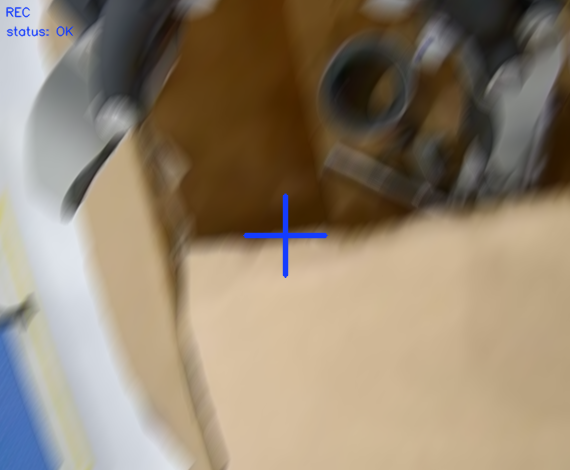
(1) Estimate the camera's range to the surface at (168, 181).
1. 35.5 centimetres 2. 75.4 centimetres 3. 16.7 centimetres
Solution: 3
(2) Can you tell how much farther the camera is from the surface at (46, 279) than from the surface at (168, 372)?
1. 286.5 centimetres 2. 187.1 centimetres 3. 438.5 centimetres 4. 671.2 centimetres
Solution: 2
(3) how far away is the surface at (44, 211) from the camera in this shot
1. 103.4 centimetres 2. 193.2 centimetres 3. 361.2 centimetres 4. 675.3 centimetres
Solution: 2
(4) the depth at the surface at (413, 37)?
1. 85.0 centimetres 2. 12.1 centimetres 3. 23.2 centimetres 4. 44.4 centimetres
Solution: 3
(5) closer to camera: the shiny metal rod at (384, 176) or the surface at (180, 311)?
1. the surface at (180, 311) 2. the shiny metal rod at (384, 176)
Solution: 1
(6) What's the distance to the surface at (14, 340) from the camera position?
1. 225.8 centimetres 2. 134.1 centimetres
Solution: 1
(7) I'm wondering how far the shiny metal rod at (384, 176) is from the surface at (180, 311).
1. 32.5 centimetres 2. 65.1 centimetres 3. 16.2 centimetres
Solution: 3
